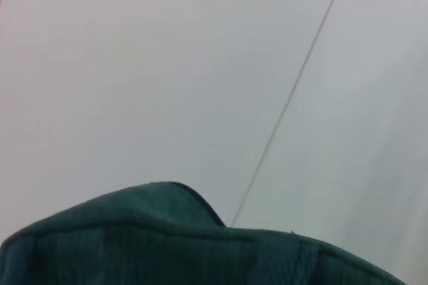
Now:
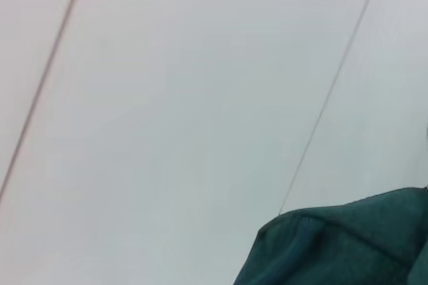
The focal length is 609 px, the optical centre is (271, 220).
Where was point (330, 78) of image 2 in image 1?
[268, 140]
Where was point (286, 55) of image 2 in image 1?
[222, 115]
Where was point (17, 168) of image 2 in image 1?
out of view
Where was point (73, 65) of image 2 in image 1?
out of view
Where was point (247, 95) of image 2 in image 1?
[179, 156]
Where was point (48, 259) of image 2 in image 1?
out of view
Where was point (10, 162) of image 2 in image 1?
out of view
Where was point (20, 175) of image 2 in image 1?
out of view
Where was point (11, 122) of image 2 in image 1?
out of view
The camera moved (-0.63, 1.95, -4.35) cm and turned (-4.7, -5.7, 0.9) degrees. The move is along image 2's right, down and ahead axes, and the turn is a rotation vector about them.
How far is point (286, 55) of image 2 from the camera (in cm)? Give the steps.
Match in image 1: (222, 115)
Lens distortion: small
With the camera's turn undone = (222, 115) rotated by (4.7, 5.7, -0.9) degrees = (280, 63)
Parallax in y = 63 - 55 = 8 px, too small to triangulate
Estimated depth: about 64.5 cm
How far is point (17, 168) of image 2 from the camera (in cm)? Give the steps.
Match in image 1: out of view, so can't triangulate
Estimated depth: about 45.2 cm
